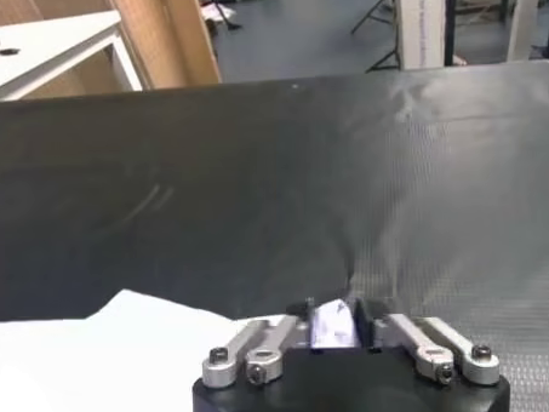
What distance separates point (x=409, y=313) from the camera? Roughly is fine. Roughly 22 cm.
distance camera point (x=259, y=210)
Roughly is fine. That's 32 cm.
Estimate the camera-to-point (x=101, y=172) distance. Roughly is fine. The depth is 43 cm.
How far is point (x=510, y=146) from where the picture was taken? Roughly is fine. Its depth is about 31 cm.
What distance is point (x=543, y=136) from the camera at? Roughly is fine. Roughly 31 cm from the viewpoint.
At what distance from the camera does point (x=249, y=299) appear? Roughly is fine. 25 cm from the camera.
